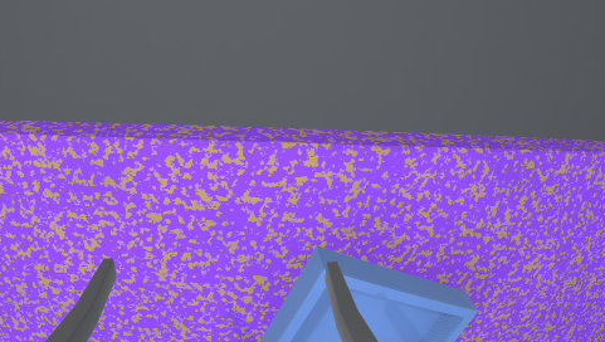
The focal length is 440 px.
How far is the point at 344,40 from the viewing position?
945 millimetres

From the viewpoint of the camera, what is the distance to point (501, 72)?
102.9 cm

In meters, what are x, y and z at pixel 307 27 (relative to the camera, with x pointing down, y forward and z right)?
(-0.311, 0.921, 0.015)

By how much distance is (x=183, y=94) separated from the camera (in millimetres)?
940

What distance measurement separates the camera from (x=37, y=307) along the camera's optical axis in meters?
0.257

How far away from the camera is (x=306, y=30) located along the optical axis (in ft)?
3.032

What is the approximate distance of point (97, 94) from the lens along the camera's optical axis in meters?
0.909

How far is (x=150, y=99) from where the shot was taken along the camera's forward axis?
93.3cm

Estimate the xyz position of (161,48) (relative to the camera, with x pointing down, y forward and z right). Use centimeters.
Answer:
(-26.6, 89.2, -30.3)

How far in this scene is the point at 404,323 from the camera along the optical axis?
0.297m

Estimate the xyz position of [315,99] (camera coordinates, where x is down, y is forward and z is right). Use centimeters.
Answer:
(-16.0, 98.9, 2.9)

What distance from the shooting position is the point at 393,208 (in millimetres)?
260
